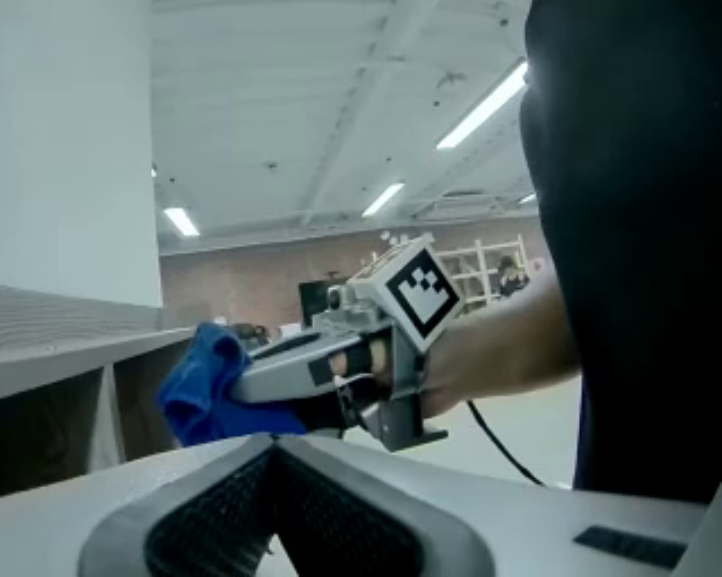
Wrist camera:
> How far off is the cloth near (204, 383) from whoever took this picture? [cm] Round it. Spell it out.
nineteen centimetres
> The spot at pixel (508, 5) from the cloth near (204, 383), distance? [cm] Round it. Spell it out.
two hundred eighty-three centimetres
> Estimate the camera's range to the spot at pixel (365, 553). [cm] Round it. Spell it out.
seven centimetres
